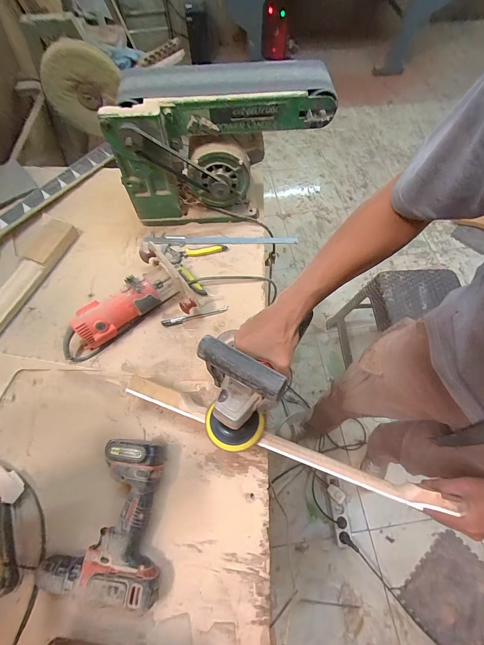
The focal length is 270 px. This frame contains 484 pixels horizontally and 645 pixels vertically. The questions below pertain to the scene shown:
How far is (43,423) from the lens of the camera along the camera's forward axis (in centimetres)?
51.4

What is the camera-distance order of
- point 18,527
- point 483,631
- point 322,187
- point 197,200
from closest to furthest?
point 18,527 → point 197,200 → point 483,631 → point 322,187

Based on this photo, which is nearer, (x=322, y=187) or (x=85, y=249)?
(x=85, y=249)

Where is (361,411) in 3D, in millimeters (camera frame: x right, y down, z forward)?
(309, 228, 703)

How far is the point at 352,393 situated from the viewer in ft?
2.31

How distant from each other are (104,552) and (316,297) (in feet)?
1.58

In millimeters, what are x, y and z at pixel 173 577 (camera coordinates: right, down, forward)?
(-106, 392, 421)

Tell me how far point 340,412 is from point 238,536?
60.8 centimetres

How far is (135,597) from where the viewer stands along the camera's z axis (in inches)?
14.54

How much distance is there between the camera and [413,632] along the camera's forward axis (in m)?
0.90

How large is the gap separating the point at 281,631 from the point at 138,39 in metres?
3.23

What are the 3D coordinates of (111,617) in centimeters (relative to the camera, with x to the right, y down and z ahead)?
(-19.0, 42.9, 39.7)

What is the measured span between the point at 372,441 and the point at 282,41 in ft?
9.14

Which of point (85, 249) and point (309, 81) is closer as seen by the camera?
point (309, 81)

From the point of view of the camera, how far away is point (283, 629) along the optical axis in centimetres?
87.6

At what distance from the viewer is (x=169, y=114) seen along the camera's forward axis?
49.2 centimetres

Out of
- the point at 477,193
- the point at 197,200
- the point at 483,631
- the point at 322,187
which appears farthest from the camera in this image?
the point at 322,187

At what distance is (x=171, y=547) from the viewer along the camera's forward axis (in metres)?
0.44

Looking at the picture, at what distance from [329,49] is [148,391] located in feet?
8.82

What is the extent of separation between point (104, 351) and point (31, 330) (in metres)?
0.17

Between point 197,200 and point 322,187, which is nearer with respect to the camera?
point 197,200

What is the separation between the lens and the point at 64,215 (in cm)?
70.0

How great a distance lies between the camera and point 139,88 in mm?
497
